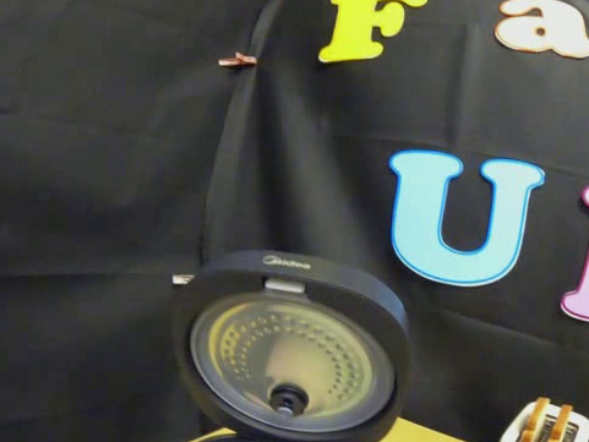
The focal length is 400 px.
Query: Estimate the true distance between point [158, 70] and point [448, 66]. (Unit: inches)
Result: 28.9
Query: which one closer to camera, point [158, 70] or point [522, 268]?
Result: point [522, 268]
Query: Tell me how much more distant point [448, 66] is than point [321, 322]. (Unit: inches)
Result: 21.0
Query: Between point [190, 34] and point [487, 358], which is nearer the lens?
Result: point [487, 358]
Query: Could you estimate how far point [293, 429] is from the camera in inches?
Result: 14.4
